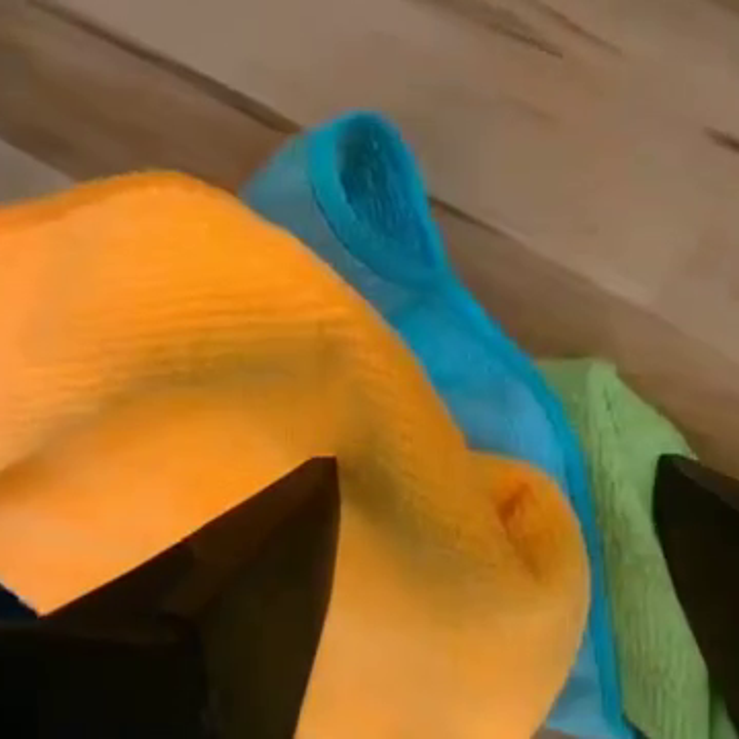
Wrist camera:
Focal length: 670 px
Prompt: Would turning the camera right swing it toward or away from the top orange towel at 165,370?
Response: away from

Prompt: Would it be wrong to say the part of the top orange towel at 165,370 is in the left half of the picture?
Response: no

